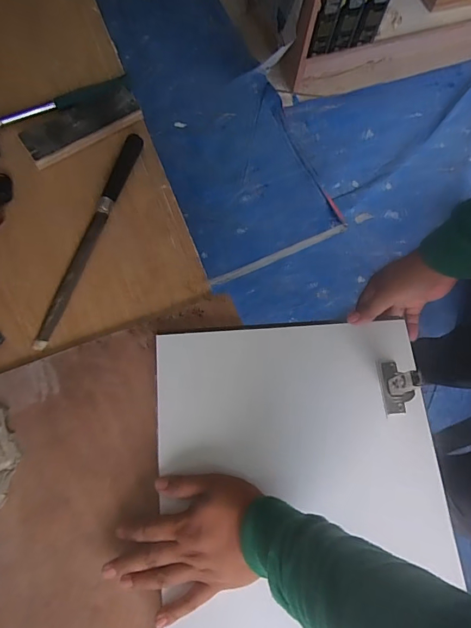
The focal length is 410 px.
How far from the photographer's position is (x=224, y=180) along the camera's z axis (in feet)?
4.402

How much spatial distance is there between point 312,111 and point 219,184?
0.451 meters

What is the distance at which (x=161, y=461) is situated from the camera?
44.3cm

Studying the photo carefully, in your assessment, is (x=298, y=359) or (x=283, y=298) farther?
(x=283, y=298)

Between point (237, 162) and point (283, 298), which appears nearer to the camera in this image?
point (283, 298)

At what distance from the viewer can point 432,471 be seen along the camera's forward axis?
0.448 m

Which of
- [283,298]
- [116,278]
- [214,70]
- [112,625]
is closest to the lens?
[112,625]

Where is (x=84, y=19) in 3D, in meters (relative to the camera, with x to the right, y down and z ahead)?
(-0.254, -0.493, 0.679)

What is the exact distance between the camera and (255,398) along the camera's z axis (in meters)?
0.488

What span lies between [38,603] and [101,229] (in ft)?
1.428

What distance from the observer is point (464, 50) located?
154.4 centimetres

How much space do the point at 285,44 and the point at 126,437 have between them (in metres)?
1.275

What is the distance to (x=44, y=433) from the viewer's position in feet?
1.534

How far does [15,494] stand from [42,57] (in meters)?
0.655

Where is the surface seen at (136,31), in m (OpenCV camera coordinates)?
(-0.371, -1.059, 1.523)

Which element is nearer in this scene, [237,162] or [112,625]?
[112,625]

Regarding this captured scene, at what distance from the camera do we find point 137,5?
5.084 ft

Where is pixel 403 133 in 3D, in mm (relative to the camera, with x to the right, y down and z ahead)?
(595, -640, 1438)

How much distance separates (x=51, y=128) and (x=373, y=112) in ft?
4.025

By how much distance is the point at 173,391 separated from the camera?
0.473 metres

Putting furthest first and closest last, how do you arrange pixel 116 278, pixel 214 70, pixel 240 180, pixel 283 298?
1. pixel 214 70
2. pixel 240 180
3. pixel 283 298
4. pixel 116 278

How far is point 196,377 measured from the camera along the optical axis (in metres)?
0.483

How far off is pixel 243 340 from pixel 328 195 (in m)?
0.989
